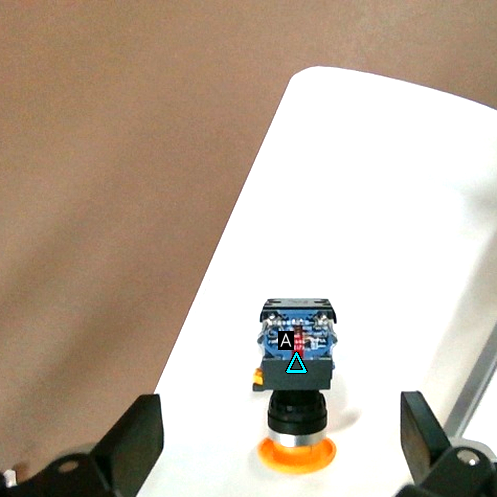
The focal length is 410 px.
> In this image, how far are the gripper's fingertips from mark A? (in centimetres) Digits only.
3.0
